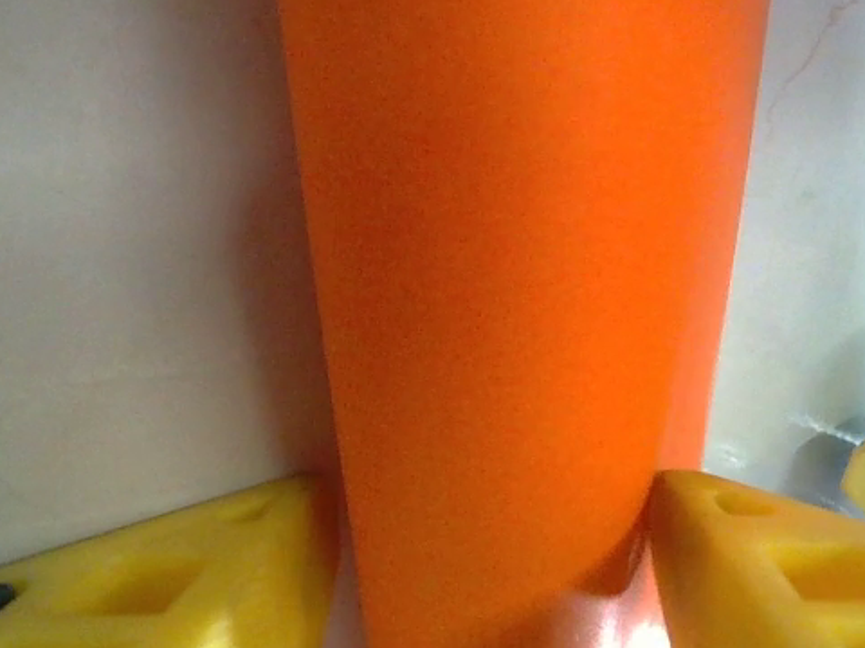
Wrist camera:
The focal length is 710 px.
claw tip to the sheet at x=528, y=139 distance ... 5.4 centimetres
